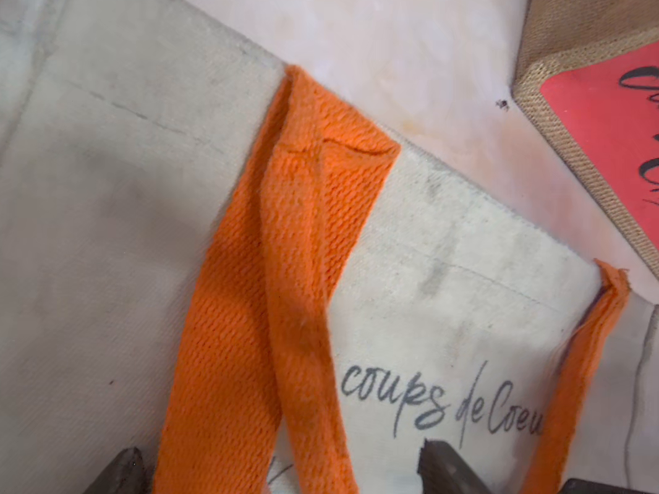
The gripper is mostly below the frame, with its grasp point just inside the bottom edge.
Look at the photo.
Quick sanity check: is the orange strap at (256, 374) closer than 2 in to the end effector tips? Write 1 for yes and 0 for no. 1
